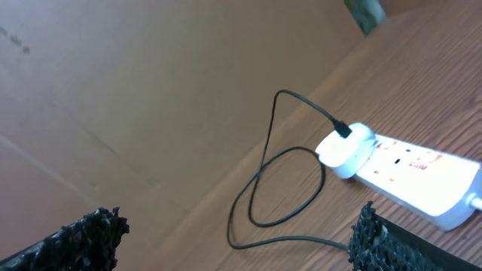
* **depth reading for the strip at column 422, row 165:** 24.2 cm
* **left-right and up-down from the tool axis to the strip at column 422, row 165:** right by 18.2 cm, then down by 5.8 cm
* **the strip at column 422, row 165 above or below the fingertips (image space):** above
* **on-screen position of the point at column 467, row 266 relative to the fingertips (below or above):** below
